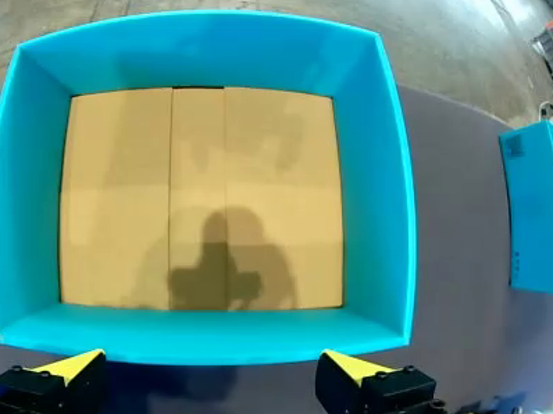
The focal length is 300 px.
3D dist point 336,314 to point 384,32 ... 1730 millimeters.
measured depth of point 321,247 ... 355 millimeters.
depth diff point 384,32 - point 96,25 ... 1244 millimeters.
